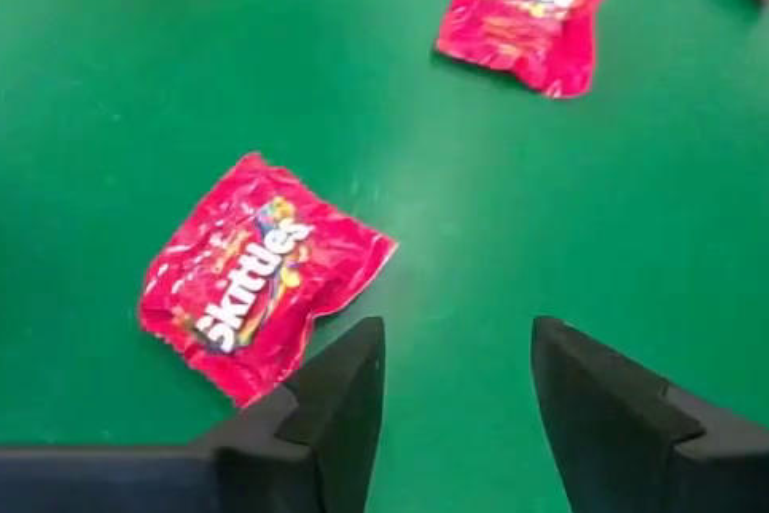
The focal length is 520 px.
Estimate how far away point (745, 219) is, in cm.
25.5
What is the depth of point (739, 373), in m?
0.232
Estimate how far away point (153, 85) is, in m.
0.207
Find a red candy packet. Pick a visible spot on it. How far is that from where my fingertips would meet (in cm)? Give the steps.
Where the fingertips would meet: at (465, 343), depth ≈ 11.0 cm
Red candy packet: at (266, 262), depth ≈ 19.2 cm
Forward = object depth - fingertip depth = 19.2 - 11.0 = 8.2 cm
Right of the fingertips ≈ -6.6 cm
Down from the fingertips ≈ -1.6 cm
Total distance = √(forward² + right² + down²) = √(8.2² + (-6.6)² + (-1.6)²) = 10.6 cm
